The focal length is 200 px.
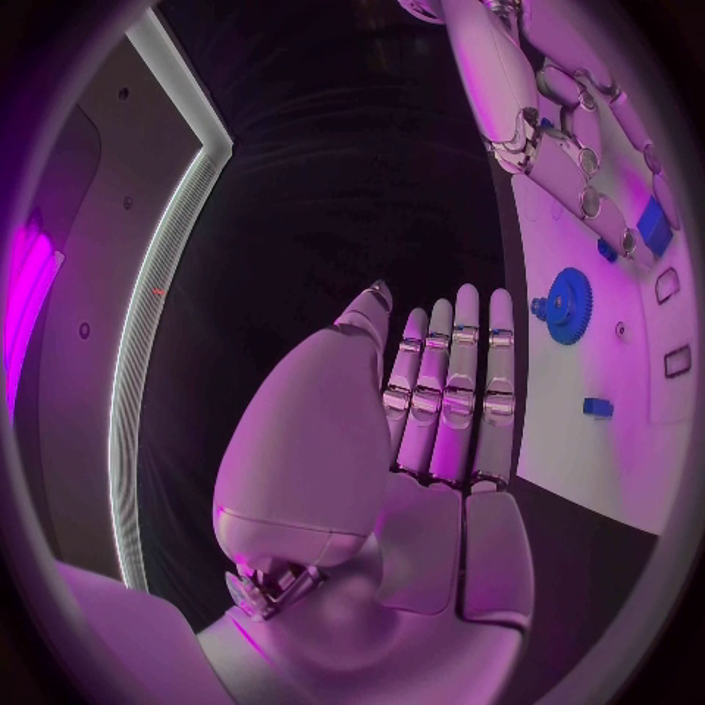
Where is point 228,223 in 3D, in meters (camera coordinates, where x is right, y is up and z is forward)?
(-0.694, 0.561, 0.873)

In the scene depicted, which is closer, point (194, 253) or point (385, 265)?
point (385, 265)

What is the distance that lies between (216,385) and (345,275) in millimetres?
635

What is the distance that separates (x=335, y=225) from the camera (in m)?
0.73

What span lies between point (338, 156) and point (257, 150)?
0.66 meters

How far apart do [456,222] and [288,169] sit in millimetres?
856

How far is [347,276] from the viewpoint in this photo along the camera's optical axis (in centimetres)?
68.3

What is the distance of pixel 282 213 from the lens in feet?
2.62

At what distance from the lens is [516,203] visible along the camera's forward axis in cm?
23.4

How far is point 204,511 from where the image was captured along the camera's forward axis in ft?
2.09

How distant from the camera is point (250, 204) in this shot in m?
0.86

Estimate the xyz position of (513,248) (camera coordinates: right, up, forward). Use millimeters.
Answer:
(244, 130, 239)

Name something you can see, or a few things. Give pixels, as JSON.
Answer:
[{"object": "blue gear", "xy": [564, 307]}]

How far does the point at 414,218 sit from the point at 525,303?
0.59m

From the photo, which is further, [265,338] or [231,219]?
[231,219]

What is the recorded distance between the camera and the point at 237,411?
67.6cm

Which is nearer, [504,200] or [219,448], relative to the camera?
[504,200]

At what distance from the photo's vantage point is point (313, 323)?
0.68 metres
